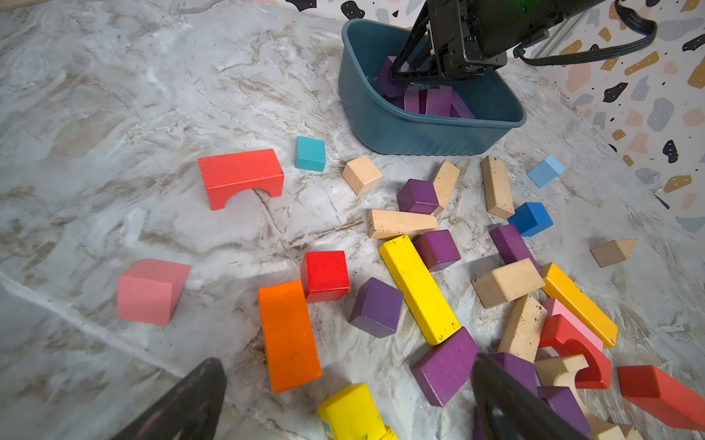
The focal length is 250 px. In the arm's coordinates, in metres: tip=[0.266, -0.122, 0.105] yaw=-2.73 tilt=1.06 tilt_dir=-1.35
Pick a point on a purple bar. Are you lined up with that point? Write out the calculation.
Purple bar: at (444, 366)
Spot straight below the gripper: (316, 374)
Offset right in the picture ≈ 0.102 m
Offset up in the picture ≈ 0.007 m
Picture right, in the arm's axes = (cos(yaw), sin(yaw)) = (cos(-2.73), sin(-2.73)) = (-0.916, -0.400)
Picture up, in the arm's axes = (-sin(yaw), cos(yaw)) = (0.400, -0.916)
Move = offset right × picture right + offset up × picture up = 0.102 × (-0.916, -0.400) + 0.007 × (0.400, -0.916) = (-0.091, -0.047) m
New position = tip + move = (0.266, -0.122) + (-0.091, -0.047) = (0.175, -0.169) m
Length of the move = √((-0.091)² + (-0.047)²) = 0.102 m
Lined up (within 0.02 m)? 0.102 ≥ 0.02, so no
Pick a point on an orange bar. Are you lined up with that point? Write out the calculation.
Orange bar: at (287, 334)
Spot straight below the gripper: (316, 374)
Offset right in the picture ≈ -0.019 m
Offset up in the picture ≈ 0.020 m
Picture right, in the arm's axes = (cos(yaw), sin(yaw)) = (cos(-2.73), sin(-2.73)) = (-0.916, -0.400)
Picture up, in the arm's axes = (-sin(yaw), cos(yaw)) = (0.400, -0.916)
Move = offset right × picture right + offset up × picture up = -0.019 × (-0.916, -0.400) + 0.020 × (0.400, -0.916) = (0.025, -0.011) m
New position = tip + move = (0.266, -0.122) + (0.025, -0.011) = (0.291, -0.133) m
Length of the move = √(0.025² + (-0.011)²) = 0.027 m
Lined up (within 0.02 m)? 0.027 ≥ 0.02, so no
